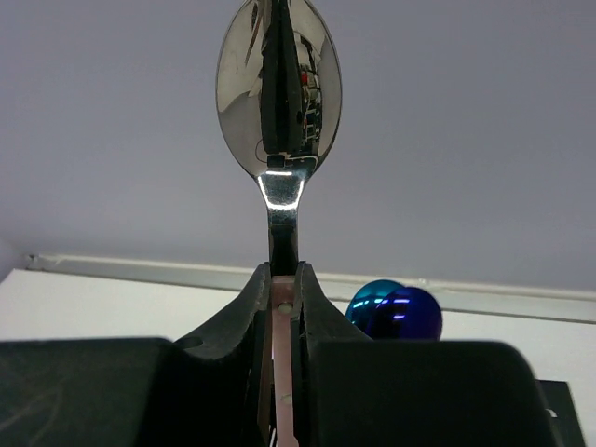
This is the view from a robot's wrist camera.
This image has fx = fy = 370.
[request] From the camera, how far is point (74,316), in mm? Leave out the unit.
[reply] 464
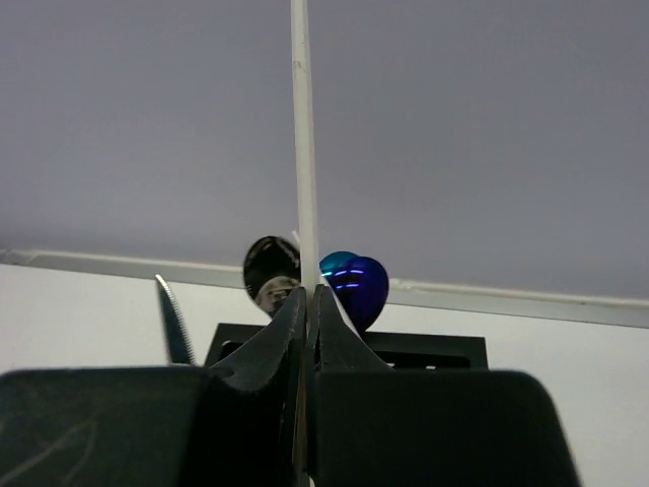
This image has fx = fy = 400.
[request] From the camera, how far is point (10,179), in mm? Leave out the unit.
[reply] 482
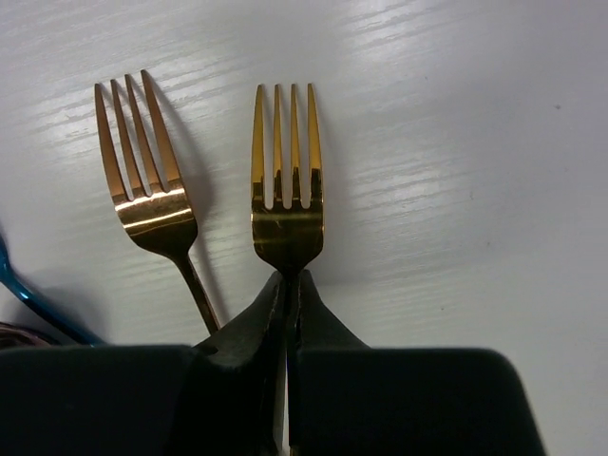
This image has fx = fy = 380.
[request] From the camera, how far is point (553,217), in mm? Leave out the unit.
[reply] 144
